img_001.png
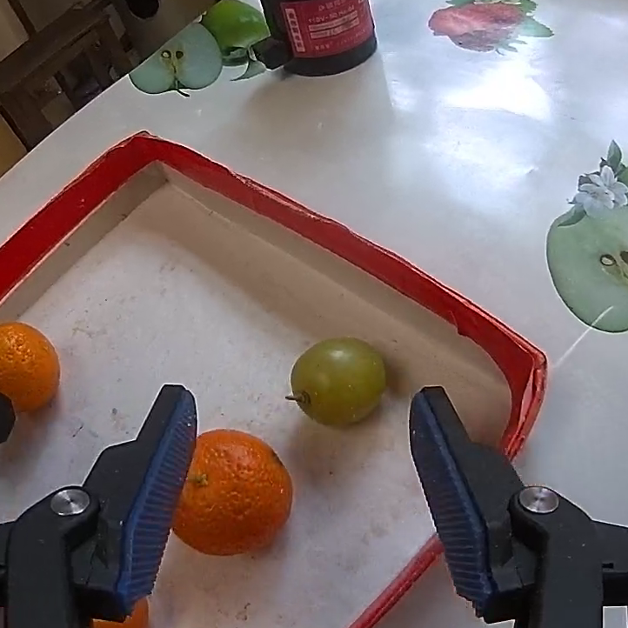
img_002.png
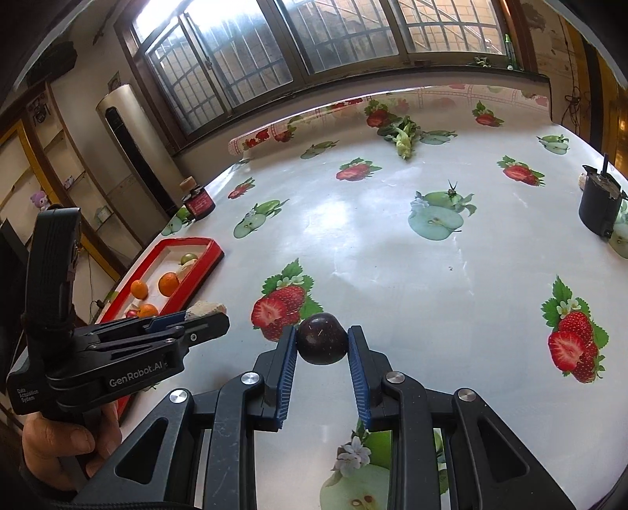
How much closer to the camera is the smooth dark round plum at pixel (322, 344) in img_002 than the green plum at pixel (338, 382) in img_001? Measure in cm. 4.0cm
